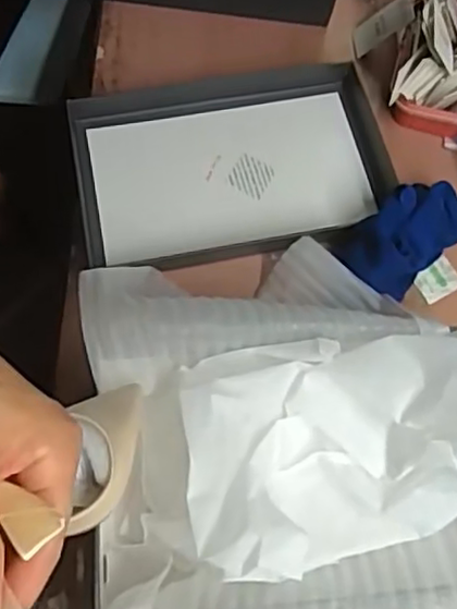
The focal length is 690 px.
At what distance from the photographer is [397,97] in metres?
0.65

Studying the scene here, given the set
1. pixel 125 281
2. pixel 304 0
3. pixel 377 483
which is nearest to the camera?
pixel 377 483

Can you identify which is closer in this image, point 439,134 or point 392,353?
point 392,353

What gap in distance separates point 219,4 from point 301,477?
496mm

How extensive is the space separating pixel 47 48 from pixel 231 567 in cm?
67.4

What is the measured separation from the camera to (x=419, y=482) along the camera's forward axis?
50.3 cm

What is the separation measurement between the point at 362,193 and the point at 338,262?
10.3 cm

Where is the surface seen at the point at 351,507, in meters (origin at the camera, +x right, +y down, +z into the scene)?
(0.088, 0.138, 0.529)

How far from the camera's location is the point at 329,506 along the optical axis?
0.53 meters

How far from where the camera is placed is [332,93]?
0.72m

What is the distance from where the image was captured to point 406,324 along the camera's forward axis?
1.829 ft

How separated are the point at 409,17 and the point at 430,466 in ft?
1.52

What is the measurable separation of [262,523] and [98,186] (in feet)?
1.19

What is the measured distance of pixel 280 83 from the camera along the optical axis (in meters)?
0.69

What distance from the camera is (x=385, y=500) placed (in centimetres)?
51.9

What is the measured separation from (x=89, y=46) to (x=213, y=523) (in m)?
0.63

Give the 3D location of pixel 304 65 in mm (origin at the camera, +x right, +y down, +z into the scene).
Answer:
(79, -249, 684)

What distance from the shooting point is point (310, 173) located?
693 mm

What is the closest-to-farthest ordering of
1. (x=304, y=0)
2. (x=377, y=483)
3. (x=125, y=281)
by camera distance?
(x=377, y=483), (x=125, y=281), (x=304, y=0)

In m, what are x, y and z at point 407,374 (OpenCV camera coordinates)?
(0.128, 0.046, 0.513)

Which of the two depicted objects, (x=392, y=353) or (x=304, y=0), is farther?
(x=304, y=0)

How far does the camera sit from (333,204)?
684 millimetres
